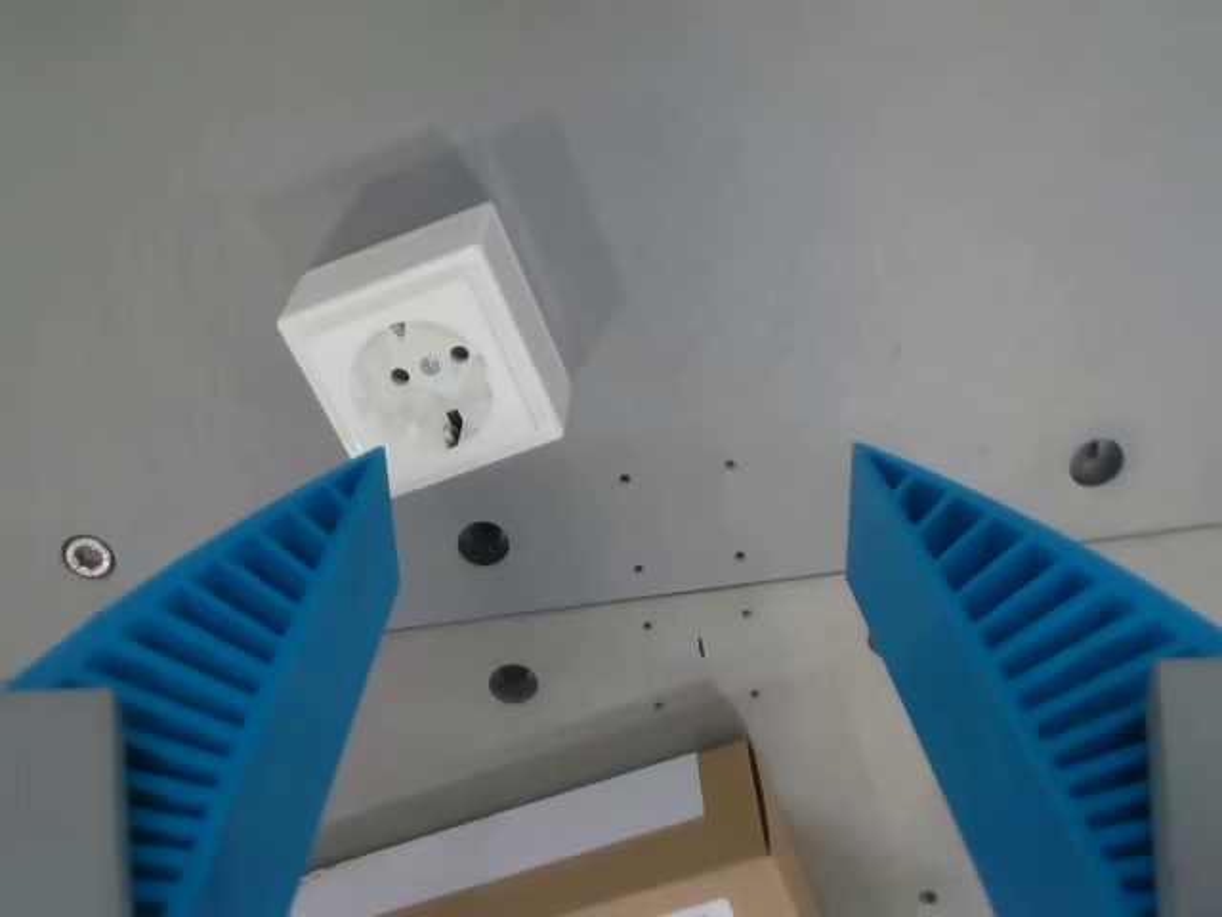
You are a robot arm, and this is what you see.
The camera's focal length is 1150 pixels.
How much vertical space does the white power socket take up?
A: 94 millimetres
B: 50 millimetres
B
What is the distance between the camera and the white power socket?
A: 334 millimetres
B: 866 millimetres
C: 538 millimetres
A
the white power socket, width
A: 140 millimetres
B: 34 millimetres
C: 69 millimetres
C
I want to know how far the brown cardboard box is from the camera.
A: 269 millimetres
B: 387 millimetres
B
